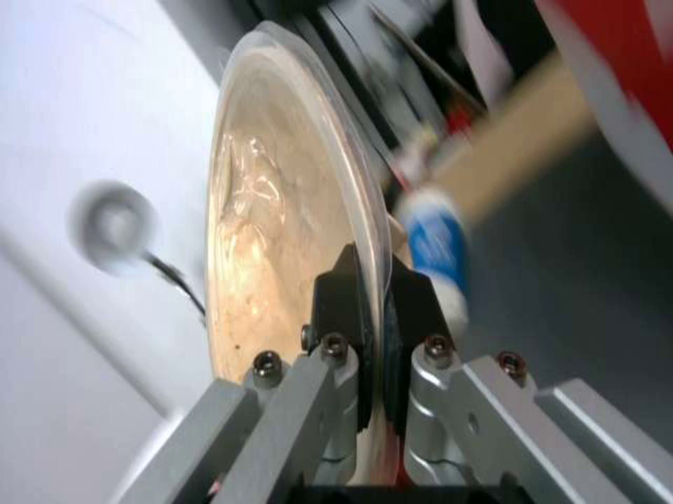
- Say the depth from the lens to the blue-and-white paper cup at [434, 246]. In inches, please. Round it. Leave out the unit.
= 17
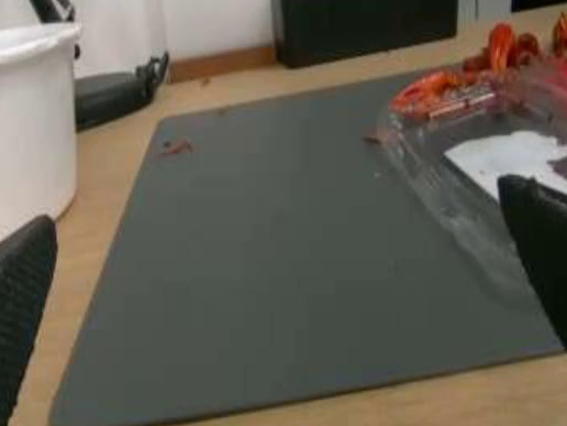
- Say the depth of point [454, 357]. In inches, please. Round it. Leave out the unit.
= 8
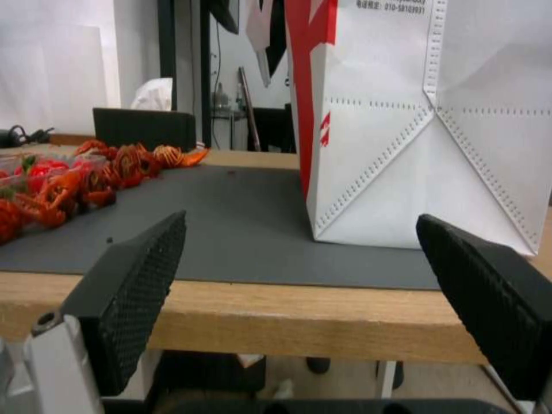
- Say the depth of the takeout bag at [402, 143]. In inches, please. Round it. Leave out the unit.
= 9
